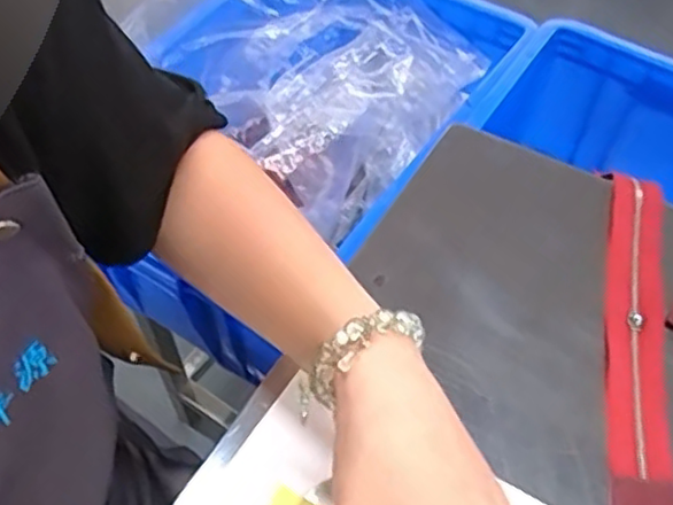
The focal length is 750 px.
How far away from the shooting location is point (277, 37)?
32.93 inches

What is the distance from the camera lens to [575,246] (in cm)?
46.3

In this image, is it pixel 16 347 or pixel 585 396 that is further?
pixel 585 396

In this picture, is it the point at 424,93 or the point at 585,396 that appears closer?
the point at 585,396

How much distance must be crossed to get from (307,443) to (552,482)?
5.01 inches

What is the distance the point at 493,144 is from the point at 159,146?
0.845 feet

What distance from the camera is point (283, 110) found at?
2.587ft

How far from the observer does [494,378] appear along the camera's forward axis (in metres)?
0.41

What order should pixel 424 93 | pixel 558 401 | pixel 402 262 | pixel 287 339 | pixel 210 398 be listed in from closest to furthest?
1. pixel 287 339
2. pixel 558 401
3. pixel 402 262
4. pixel 424 93
5. pixel 210 398

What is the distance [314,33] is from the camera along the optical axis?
86.4 centimetres

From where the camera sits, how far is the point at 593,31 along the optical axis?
865 millimetres

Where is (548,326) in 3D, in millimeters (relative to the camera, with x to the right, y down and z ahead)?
(123, 43, 432)

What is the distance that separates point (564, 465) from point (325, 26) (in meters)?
0.61

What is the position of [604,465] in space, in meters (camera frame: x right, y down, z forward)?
(0.139, 0.110, 0.380)

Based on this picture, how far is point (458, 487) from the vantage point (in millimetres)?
278

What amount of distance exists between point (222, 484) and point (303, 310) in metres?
0.12

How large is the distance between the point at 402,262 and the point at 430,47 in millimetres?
446

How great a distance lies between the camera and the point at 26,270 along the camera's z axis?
279 millimetres

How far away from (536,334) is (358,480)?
0.18 metres

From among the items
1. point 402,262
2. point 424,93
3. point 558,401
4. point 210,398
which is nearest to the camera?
point 558,401

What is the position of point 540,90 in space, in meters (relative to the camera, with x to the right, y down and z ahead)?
(0.256, -0.203, 0.950)

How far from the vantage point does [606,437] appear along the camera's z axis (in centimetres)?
38.9

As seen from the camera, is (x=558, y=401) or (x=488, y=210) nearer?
(x=558, y=401)
